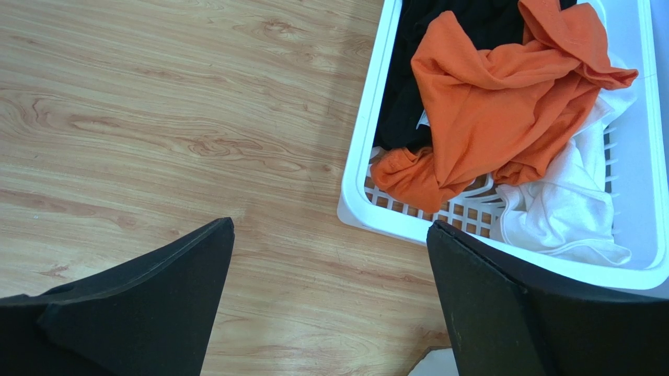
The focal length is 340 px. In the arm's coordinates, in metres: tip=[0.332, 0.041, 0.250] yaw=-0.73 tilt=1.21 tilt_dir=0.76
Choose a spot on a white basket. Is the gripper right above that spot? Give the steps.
White basket: pixel (368, 210)
Where the gripper would land: (287, 270)
Offset right in the picture ≈ 0.046 m
Offset up in the picture ≈ 0.032 m
Picture right, in the arm's axes = (cos(yaw), sin(yaw)) = (cos(-0.73), sin(-0.73)) = (0.745, -0.667)
Picture up, in the arm's axes = (-sin(yaw), cos(yaw)) = (0.667, 0.745)
Move = offset right * picture right + offset up * picture up = 0.046 * (0.745, -0.667) + 0.032 * (0.667, 0.745) = (0.056, -0.007) m
Goal = tip + move = (0.332, 0.041) + (0.056, -0.007) = (0.388, 0.034) m
Length of the move = sqrt(0.056^2 + (-0.007)^2) = 0.056 m
Lined up (within 0.02 m)? 0.056 >= 0.02, so no
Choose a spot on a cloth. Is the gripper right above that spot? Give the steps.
Cloth: pixel (519, 89)
Where the gripper would land: (287, 270)
Offset right in the picture ≈ 0.178 m
Offset up in the picture ≈ 0.139 m
Picture right, in the arm's axes = (cos(yaw), sin(yaw)) = (cos(-0.73), sin(-0.73)) = (0.745, -0.667)
Picture up, in the arm's axes = (-sin(yaw), cos(yaw)) = (0.667, 0.745)
Move = offset right * picture right + offset up * picture up = 0.178 * (0.745, -0.667) + 0.139 * (0.667, 0.745) = (0.225, -0.015) m
Goal = tip + move = (0.332, 0.041) + (0.225, -0.015) = (0.557, 0.026) m
Length of the move = sqrt(0.225^2 + (-0.015)^2) = 0.225 m
Lined up (within 0.02 m)? 0.225 >= 0.02, so no
